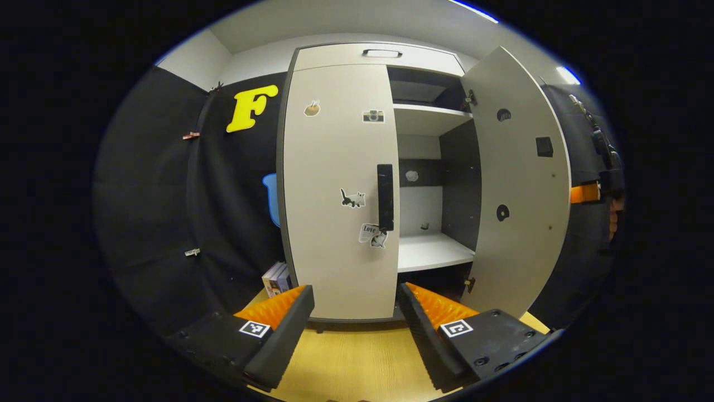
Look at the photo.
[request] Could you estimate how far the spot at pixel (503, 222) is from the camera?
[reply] 294 millimetres
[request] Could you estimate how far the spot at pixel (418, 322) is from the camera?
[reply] 83 millimetres
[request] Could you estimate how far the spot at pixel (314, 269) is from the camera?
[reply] 405 millimetres
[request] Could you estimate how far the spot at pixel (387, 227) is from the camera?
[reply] 356 millimetres
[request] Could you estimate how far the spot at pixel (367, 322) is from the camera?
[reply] 423 millimetres
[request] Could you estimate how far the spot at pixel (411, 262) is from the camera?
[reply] 456 millimetres
